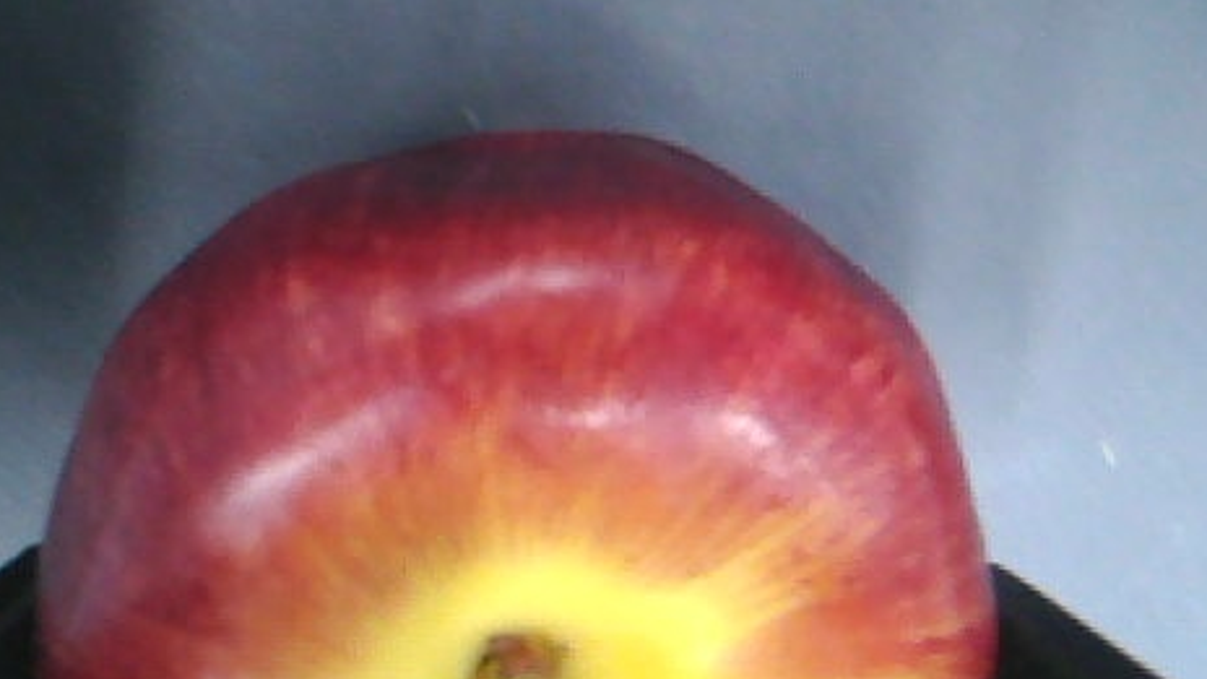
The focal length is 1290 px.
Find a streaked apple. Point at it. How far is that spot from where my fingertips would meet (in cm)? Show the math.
Where the fingertips would meet: pixel (526, 649), depth ≈ 12.0 cm
Streaked apple: pixel (516, 615), depth ≈ 9.2 cm
Ahead = object depth − fingertip depth = 9.2 − 12.0 = -2.8 cm
Right of the fingertips ≈ -0.1 cm
Down from the fingertips ≈ -0.9 cm
Straight-line distance = √(ahead² + right² + down²) = √((-2.8)² + (-0.1)² + (-0.9)²) = 2.9 cm
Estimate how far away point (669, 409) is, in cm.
8.8
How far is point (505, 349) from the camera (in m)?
0.09
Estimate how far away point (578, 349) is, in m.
0.09
